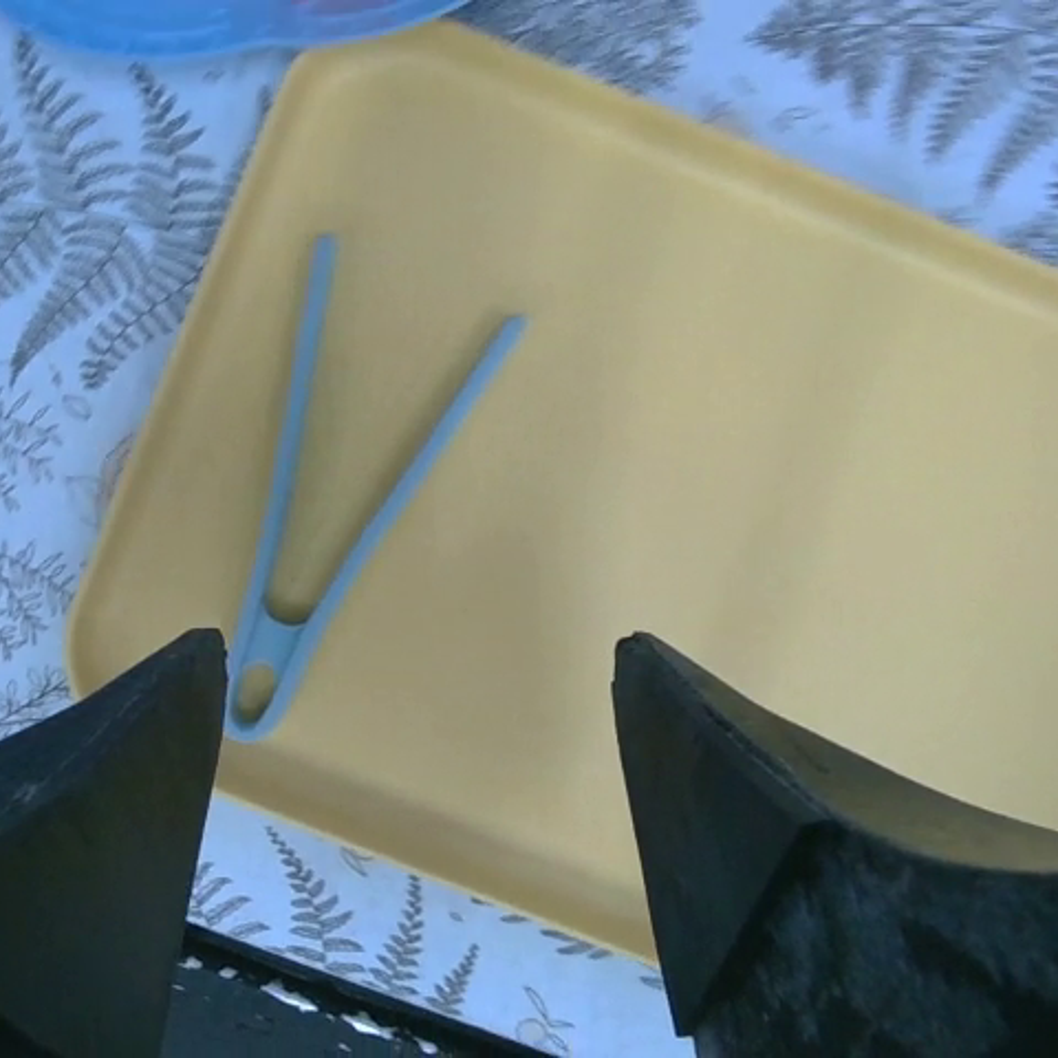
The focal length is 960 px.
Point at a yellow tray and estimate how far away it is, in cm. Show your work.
Position in the image: (847, 441)
Edge pixels: (540, 917), (839, 182)
Apparent size = sqrt((839 - 540)^2 + (917 - 182)^2) = 793 px
Actual size: about 22.9 cm
Distance = focal length * actual size / apparent size = 960 * 22.9 / 793 = 27.7 cm
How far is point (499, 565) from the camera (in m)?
0.27
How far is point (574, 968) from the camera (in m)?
0.28
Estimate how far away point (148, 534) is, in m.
0.27
